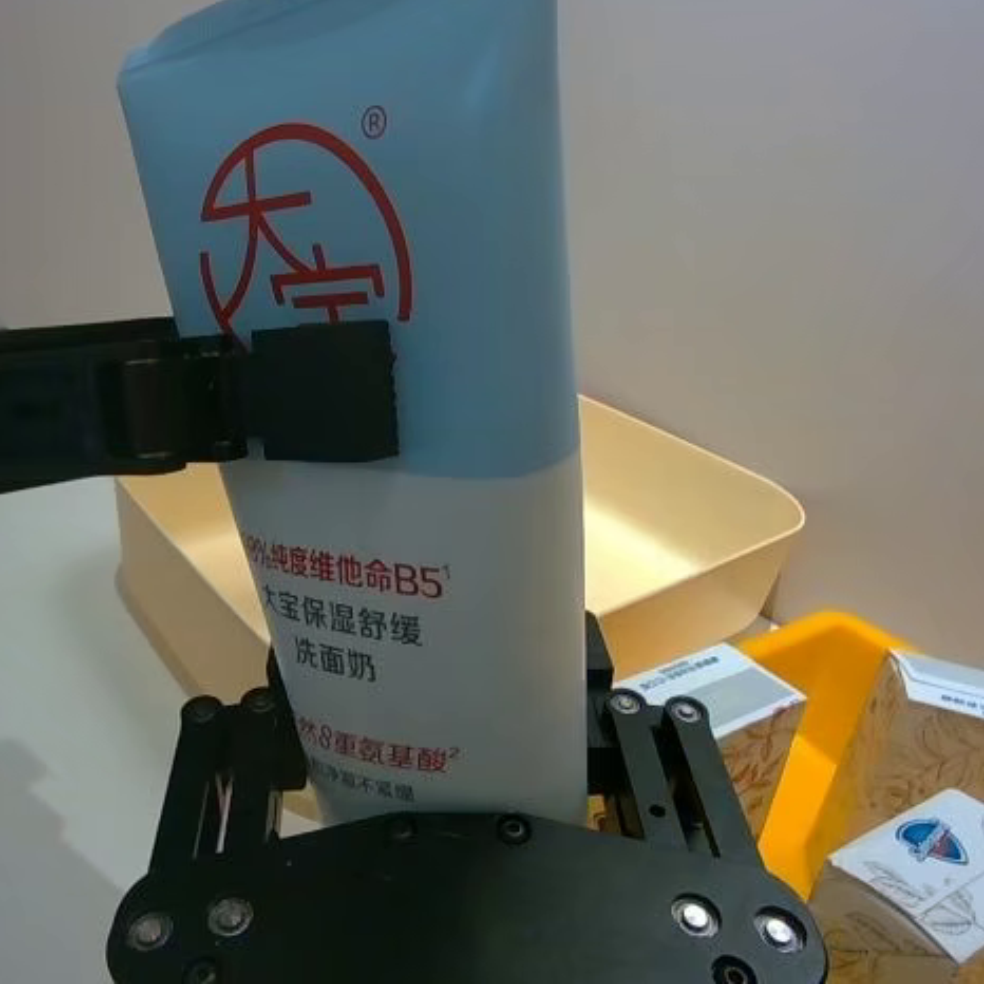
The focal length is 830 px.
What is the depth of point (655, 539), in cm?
55.8
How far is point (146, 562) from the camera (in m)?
0.41
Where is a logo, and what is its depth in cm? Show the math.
Pixel: (930, 837)
Endpoints: (895, 836), (958, 843)
Apparent size = sqrt((958 - 895)**2 + (843 - 836)**2) = 63 px
True size ~ 1.6 cm
Distance from the camera = focal length * true size / apparent size = 830 * 1.6 / 63 = 21.1 cm
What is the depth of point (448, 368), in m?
0.10
